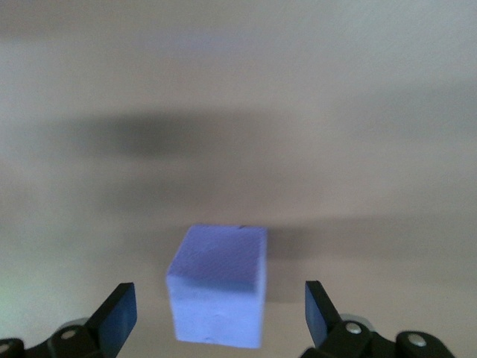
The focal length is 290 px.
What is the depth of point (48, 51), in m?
0.191
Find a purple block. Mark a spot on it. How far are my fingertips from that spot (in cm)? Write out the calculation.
Where the fingertips would meet: pixel (221, 285), depth: about 16.4 cm
Purple block: pixel (216, 280), depth: about 17.2 cm
Ahead = object depth - fingertip depth = 17.2 - 16.4 = 0.8 cm
Right of the fingertips: about -0.3 cm
Down from the fingertips: about 0.0 cm
Total distance = sqrt(ahead^2 + right^2 + down^2) = sqrt(0.8^2 + (-0.3)^2 + 0.0^2) = 0.9 cm
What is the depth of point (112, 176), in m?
0.223
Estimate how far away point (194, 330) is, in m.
0.186
